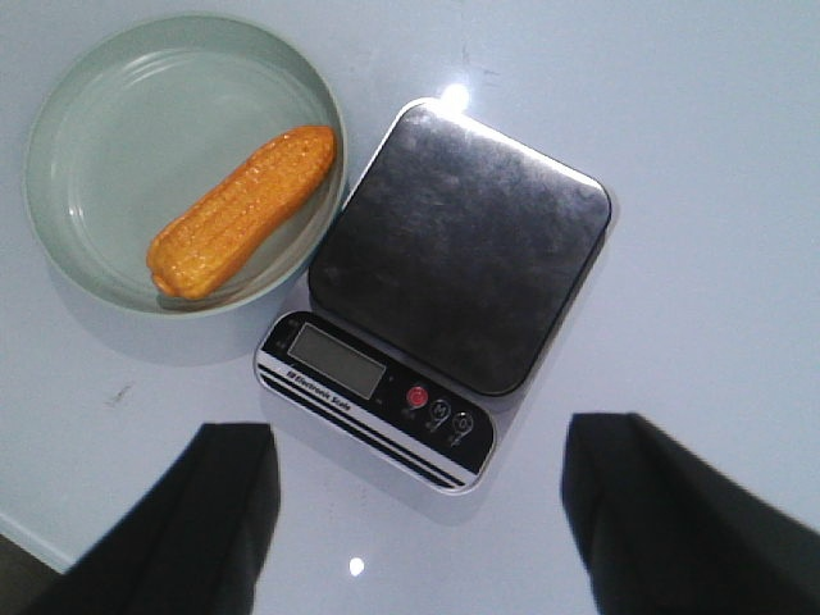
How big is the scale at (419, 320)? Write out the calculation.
Real span ≈ 19.5 cm
Edge pixels: (354, 437), (525, 146)
Apparent span = √((525 − 354)² + (437 − 146)²) = 338 px
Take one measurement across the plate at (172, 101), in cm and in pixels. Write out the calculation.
Real span ≈ 19.7 cm
Edge pixels: (29, 149), (343, 180)
Apparent span = √((343 − 29)² + (180 − 149)²) = 316 px
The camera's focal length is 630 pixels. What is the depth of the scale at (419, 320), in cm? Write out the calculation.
Depth = focal length × real span ÷ apparent span = 630 × 19.5 ÷ 338 = 36.3 cm
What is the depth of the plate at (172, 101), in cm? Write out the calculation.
Depth = focal length × real span ÷ apparent span = 630 × 19.7 ÷ 316 = 39.3 cm
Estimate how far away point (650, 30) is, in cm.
42.9
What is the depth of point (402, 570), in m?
0.357
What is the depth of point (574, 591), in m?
0.351
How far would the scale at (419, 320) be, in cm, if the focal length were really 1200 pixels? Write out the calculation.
Depth = focal length × real span ÷ apparent span = 1200 × 19.5 ÷ 338 = 69.2 cm
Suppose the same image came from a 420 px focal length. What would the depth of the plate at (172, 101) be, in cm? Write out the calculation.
Depth = focal length × real span ÷ apparent span = 420 × 19.7 ÷ 316 = 26.2 cm
